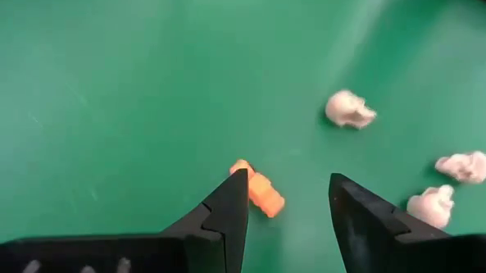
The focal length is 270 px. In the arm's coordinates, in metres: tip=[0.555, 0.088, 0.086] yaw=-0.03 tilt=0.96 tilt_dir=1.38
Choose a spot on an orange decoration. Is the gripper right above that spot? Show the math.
Orange decoration: at (261, 192)
Spot straight below the gripper: (265, 215)
Offset right in the image: about -0.002 m
Offset up in the image: about 0.011 m
Image right, in the arm's axes = (cos(yaw), sin(yaw)) = (cos(-0.03), sin(-0.03)) = (1.000, -0.030)
Image up, in the arm's axes = (-sin(yaw), cos(yaw)) = (0.030, 1.000)
Move = offset right * image right + offset up * image up = -0.002 * (1.000, -0.030) + 0.011 * (0.030, 1.000) = (-0.002, 0.011) m
Goal = tip + move = (0.555, 0.088) + (-0.002, 0.011) = (0.553, 0.099) m
Distance to move = sqrt((-0.002)^2 + 0.011^2) = 0.011 m
Lined up (within 0.02 m)? 0.011 < 0.02, so yes
